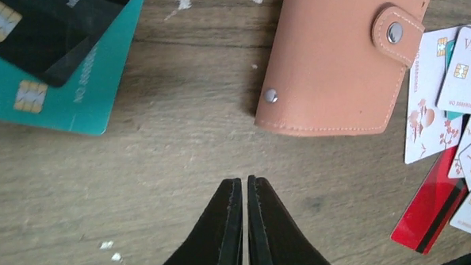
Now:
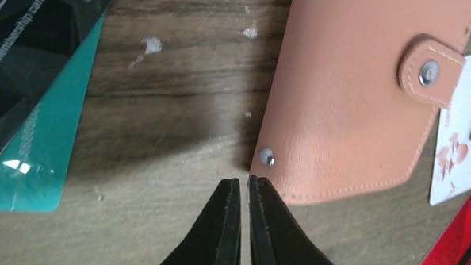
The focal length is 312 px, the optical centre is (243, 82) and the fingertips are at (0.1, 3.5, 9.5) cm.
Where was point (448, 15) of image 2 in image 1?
out of view
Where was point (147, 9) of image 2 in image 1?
out of view
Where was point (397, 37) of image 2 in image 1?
[369, 4]
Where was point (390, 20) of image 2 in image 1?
out of view
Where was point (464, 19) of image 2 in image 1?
out of view
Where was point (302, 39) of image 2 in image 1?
[298, 1]
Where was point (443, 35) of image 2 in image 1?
[405, 5]
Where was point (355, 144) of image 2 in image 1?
[339, 92]
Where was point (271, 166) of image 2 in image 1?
[274, 103]
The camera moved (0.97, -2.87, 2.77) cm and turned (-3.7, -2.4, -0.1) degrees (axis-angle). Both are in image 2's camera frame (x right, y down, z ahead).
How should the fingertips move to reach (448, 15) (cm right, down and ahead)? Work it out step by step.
In image 1: out of view, so can't triangulate
Estimated depth ≈ 11.3 cm
Right of the camera = (x - centre x) × depth / focal length = (448 - 243) × 11.3 / 312 = 7.4 cm
Down from the camera = (y - centre y) × depth / focal length = (15 - 82) × 11.3 / 312 = -2.4 cm
Offset = (right, down, depth) - fingertips = (7.4, -2.4, 11.3) - (0.1, 3.5, 9.5) = (7.3, -5.9, 1.8) cm
Between the fingers? no
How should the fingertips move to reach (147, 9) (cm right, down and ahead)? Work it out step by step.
In image 1: out of view, so can't triangulate
Estimated depth ≈ 9.3 cm
Right of the camera = (x - centre x) × depth / focal length = (147 - 243) × 9.3 / 312 = -2.9 cm
Down from the camera = (y - centre y) × depth / focal length = (9 - 82) × 9.3 / 312 = -2.2 cm
Offset = (right, down, depth) - fingertips = (-2.9, -2.2, 9.3) - (0.1, 3.5, 9.5) = (-3.0, -5.7, -0.2) cm
Between the fingers? no
